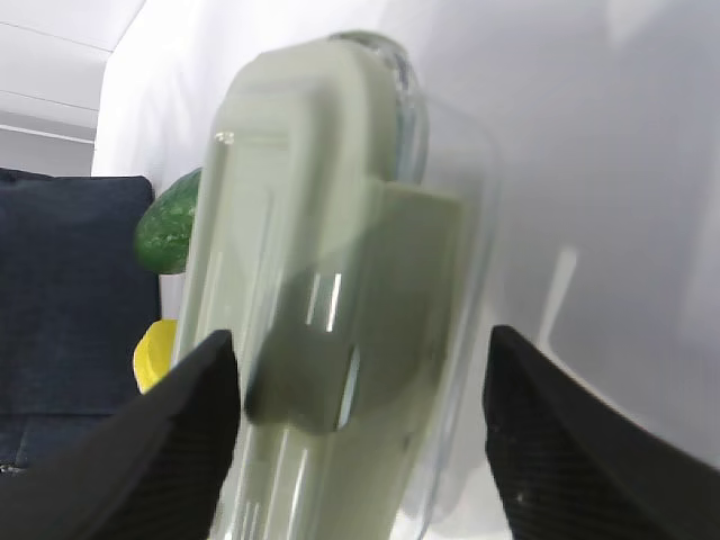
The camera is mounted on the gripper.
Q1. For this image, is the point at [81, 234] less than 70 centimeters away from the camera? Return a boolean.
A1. true

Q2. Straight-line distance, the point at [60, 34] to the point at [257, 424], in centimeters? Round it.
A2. Somewhere around 90 centimeters.

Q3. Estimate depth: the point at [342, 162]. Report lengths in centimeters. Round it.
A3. Depth: 11 centimeters.

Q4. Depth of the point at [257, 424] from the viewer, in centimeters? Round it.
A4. That's 12 centimeters.

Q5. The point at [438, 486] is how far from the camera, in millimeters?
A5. Maybe 160 millimeters.

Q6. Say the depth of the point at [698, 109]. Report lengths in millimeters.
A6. 106 millimeters.

